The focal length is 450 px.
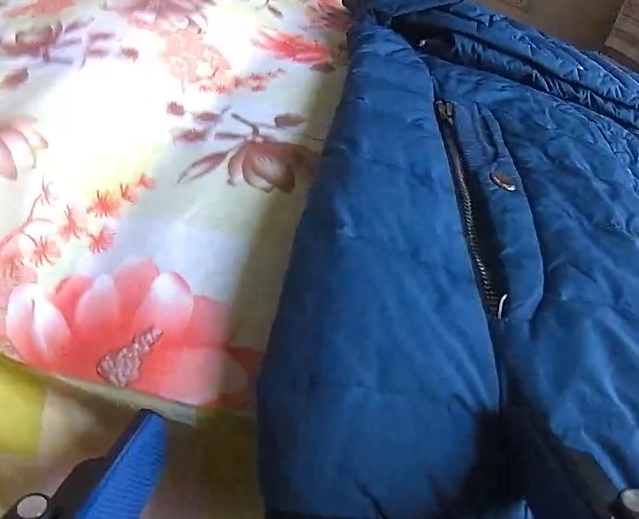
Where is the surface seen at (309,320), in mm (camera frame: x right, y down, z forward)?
(-3, 16, 118)

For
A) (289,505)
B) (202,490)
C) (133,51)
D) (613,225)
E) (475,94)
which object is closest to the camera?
(289,505)

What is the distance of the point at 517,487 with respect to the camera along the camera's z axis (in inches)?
3.51

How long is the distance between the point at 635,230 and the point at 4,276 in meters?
0.259

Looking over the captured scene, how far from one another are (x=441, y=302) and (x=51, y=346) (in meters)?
0.118

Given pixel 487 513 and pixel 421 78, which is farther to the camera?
pixel 421 78

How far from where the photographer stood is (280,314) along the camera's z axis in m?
0.126

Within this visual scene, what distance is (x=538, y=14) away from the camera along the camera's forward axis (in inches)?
41.64

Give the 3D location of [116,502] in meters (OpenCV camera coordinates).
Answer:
(-0.043, 0.049, 0.076)

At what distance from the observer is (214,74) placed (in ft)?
0.822

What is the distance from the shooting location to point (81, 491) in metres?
0.069

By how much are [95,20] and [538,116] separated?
0.945 feet

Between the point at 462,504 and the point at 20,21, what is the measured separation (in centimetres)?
34.4

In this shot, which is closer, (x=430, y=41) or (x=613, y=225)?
(x=613, y=225)

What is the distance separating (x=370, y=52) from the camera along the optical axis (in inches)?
11.14

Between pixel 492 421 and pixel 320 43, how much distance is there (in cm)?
34.0

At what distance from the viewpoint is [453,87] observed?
27.0 centimetres

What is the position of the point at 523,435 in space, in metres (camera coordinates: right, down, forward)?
(0.048, 0.041, 0.091)

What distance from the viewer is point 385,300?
12.4cm

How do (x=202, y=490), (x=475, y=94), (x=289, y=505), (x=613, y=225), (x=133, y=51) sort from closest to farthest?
(x=289, y=505), (x=202, y=490), (x=613, y=225), (x=133, y=51), (x=475, y=94)

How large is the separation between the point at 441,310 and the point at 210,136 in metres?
0.142

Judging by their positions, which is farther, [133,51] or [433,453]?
[133,51]

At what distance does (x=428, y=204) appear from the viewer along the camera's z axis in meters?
0.163
